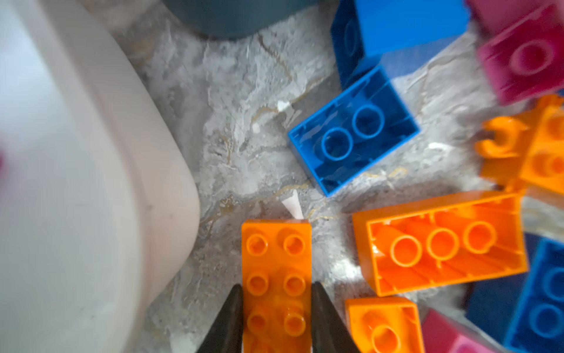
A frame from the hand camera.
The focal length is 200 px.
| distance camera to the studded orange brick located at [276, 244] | 87 mm |
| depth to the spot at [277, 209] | 109 mm |
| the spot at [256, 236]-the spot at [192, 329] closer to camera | The spot at [256, 236] |
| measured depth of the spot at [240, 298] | 83 mm |
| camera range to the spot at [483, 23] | 102 mm |
